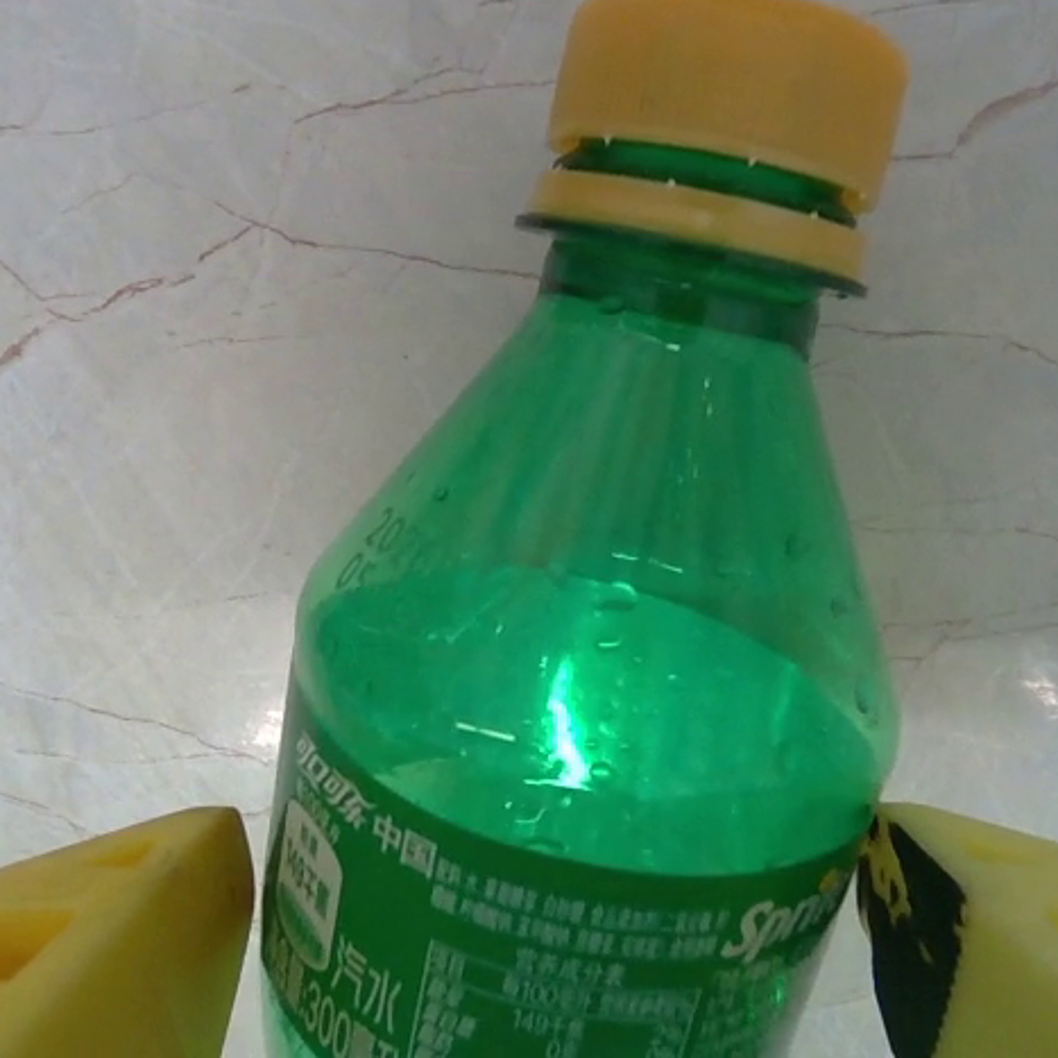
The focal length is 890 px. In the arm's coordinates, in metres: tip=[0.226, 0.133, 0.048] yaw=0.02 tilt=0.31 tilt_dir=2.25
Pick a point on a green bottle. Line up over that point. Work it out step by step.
Green bottle: pixel (590, 728)
Where the gripper would land: (552, 853)
Gap right in the image ≈ 0.006 m
Gap up in the image ≈ 0.023 m
Image right, in the arm's axes = (cos(yaw), sin(yaw)) = (cos(0.02), sin(0.02)) = (1.000, 0.020)
Image up, in the arm's axes = (-sin(yaw), cos(yaw)) = (-0.020, 1.000)
Move = gap right × image right + gap up × image up = 0.006 × (1.000, 0.020) + 0.023 × (-0.020, 1.000) = (0.006, 0.023) m
New position = tip + move = (0.226, 0.133) + (0.006, 0.023) = (0.232, 0.156) m
Length of the move = √(0.006² + 0.023²) = 0.024 m
Already lined up (within 0.02 m)? 0.024 ≥ 0.02, so no
